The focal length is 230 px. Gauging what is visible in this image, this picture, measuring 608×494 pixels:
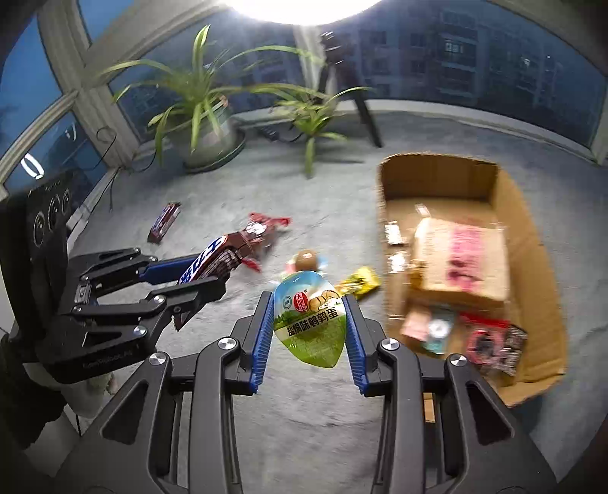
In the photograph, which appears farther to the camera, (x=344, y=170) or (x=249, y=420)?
(x=344, y=170)

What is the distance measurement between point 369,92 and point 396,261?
0.416 metres

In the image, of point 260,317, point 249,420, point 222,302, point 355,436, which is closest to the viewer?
point 260,317

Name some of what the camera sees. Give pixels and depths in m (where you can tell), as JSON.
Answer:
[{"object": "pink-printed bread pack", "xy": [461, 258], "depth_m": 0.179}, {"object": "green quail-egg pouch", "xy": [309, 323], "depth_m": 0.111}, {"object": "open cardboard box", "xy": [532, 235]}, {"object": "yellow packet", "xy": [360, 282], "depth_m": 0.227}, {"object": "tripod leg", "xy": [366, 117], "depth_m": 0.332}, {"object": "brown jelly cup", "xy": [306, 260], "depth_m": 0.244}]

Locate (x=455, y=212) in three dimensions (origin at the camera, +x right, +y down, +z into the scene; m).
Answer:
(0.189, -0.035, 0.248)

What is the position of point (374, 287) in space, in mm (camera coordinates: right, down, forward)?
(69, 46, 222)

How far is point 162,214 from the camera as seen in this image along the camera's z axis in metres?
0.344

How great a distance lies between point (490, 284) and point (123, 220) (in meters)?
0.640

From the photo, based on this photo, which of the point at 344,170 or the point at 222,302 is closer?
the point at 222,302

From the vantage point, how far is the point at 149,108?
1.728 ft

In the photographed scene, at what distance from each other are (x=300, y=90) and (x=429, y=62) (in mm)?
337

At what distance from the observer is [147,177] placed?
0.496 meters

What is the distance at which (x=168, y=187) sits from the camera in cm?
42.7

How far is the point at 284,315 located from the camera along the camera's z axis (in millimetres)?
118

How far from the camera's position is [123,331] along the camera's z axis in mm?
84

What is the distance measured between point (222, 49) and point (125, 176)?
494 mm

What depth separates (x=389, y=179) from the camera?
26.3 centimetres

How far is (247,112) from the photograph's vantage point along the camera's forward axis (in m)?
0.520
